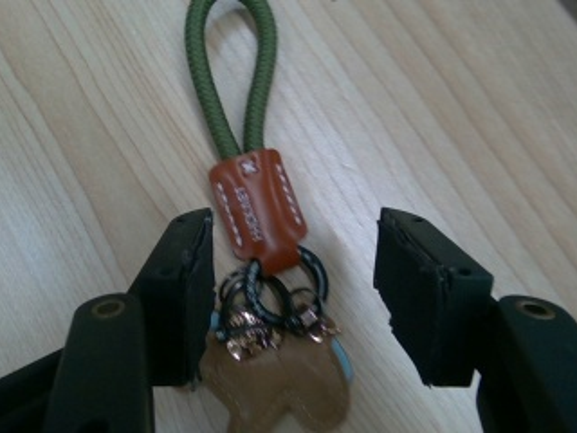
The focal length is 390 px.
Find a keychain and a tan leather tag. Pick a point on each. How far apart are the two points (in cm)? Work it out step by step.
Keychain: pixel (258, 271), depth ~ 12.6 cm
Tan leather tag: pixel (278, 386), depth ~ 12.5 cm
Difference in the image plane ~ 3.8 cm
Depth difference = 12.6 - 12.5 = 0.1 cm
Distance = sqrt(difference in the image plane**2 + depth difference**2) = sqrt(3.8**2 + 0.1**2) = 3.8 cm
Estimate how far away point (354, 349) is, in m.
0.132
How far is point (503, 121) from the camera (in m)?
0.141
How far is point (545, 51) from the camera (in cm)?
14.4
